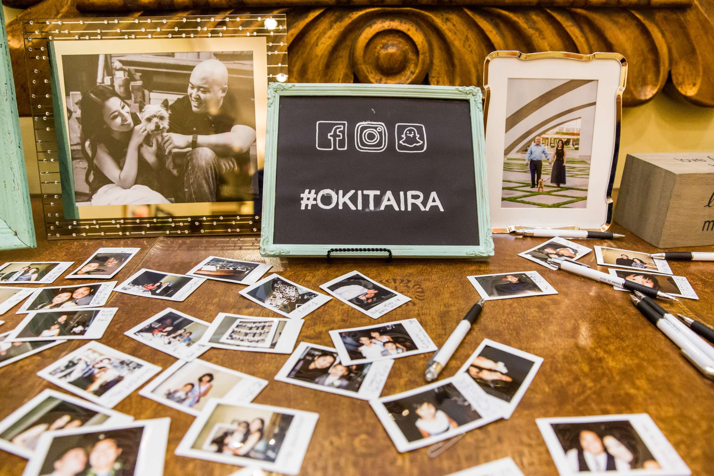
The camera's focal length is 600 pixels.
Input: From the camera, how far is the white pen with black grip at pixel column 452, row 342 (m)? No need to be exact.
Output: around 0.53 m
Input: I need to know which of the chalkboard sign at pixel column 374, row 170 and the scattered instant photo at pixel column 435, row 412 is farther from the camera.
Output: the chalkboard sign
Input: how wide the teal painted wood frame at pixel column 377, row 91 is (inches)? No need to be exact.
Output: around 10 in
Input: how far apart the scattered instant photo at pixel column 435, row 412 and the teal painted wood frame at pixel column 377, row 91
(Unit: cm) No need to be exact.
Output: around 40 cm
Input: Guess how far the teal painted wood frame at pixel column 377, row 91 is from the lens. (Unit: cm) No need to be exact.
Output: around 72 cm
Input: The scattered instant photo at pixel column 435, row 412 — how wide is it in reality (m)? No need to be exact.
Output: around 0.04 m
